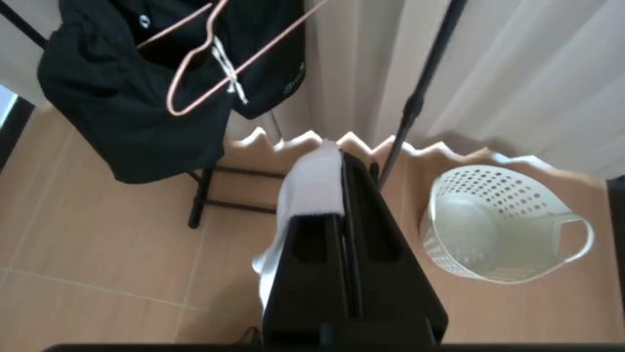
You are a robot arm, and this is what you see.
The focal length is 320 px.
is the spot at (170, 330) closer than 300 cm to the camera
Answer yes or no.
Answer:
Yes.
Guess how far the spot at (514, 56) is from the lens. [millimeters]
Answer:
~818 mm.
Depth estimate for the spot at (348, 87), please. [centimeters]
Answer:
~110.7 cm.
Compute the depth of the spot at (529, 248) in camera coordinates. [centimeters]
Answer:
~108.3 cm.
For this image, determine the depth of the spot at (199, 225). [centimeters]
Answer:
~138.8 cm.
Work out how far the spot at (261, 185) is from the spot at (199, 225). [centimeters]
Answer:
~32.0 cm.
